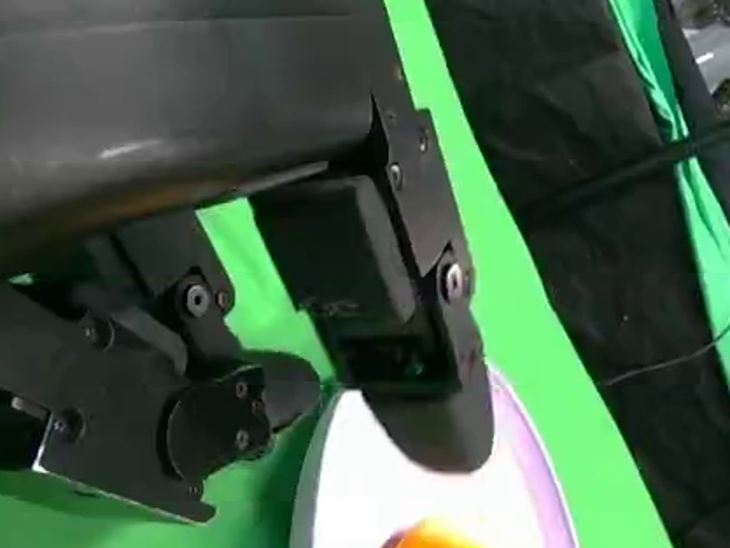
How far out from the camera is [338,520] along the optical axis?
217mm

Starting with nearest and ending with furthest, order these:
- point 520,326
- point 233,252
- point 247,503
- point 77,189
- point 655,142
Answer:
1. point 77,189
2. point 247,503
3. point 233,252
4. point 520,326
5. point 655,142

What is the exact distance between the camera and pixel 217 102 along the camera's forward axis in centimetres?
6.9

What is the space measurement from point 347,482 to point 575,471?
238 mm

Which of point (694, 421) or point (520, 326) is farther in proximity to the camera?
point (694, 421)

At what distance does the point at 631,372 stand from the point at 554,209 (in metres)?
0.224

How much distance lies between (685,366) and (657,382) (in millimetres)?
38

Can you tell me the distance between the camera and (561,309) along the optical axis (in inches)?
33.77

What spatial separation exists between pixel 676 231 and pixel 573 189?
0.411 ft

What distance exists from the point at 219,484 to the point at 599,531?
0.312 m

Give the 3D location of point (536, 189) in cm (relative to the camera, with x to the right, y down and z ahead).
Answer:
(20.5, -10.0, 83.1)

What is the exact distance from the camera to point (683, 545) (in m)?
0.852

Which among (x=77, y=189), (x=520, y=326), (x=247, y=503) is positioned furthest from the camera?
(x=520, y=326)

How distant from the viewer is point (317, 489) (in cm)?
18.0

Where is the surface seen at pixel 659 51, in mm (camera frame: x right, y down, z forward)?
(339, -257, 805)

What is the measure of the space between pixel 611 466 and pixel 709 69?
4.482ft

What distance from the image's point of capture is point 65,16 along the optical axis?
0.058 m

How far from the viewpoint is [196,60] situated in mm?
67

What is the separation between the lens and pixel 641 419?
0.842 m

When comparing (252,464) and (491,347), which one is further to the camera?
(491,347)

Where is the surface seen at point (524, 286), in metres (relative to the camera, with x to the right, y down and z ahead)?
(0.109, 0.009, 0.472)

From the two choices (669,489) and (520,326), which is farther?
(669,489)

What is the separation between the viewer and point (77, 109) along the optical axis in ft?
0.190
